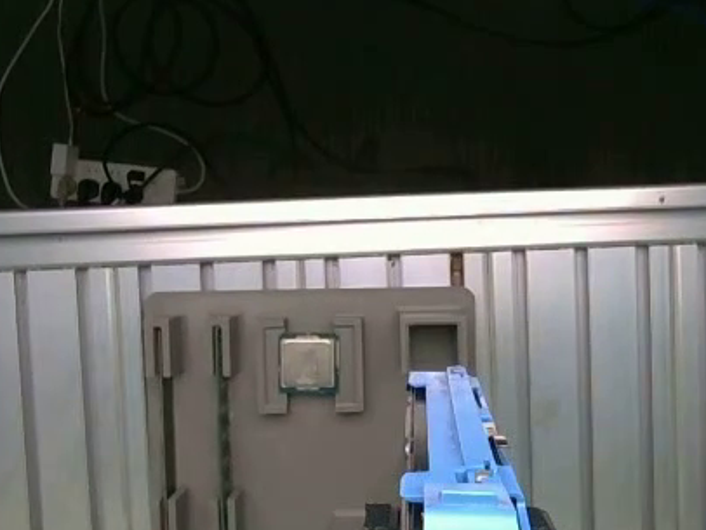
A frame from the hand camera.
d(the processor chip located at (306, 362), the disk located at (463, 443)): 268 mm.
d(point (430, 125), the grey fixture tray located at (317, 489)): 919 mm.
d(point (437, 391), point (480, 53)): 1131 mm.
